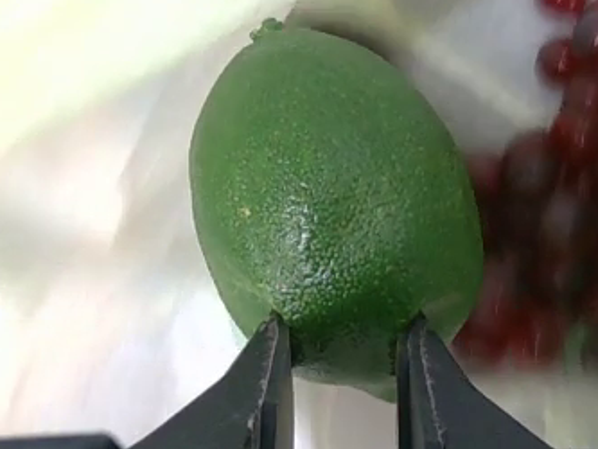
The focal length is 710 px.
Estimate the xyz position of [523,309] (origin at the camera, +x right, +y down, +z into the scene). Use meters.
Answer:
(0.073, 0.028, 0.221)

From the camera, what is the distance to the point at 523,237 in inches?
8.87

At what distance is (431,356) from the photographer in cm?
12.1

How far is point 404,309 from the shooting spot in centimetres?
14.9

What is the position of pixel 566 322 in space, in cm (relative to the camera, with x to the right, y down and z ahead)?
(8.8, 3.2, 22.3)

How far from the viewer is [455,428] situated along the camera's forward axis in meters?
0.09

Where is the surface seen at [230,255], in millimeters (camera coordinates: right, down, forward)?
(-15, 7, 159)

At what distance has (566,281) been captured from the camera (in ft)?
0.72

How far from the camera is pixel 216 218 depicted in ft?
0.53

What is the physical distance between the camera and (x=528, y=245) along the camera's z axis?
225 mm

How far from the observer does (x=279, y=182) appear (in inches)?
5.98

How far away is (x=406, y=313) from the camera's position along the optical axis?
0.490 feet
